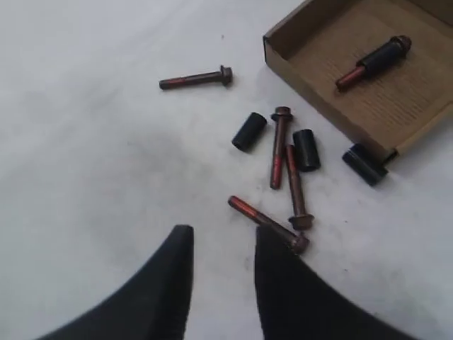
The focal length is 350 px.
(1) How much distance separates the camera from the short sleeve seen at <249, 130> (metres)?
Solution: 0.306 m.
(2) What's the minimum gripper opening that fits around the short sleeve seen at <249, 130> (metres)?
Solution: 0.019 m.
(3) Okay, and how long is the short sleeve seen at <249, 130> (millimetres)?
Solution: 36 mm.
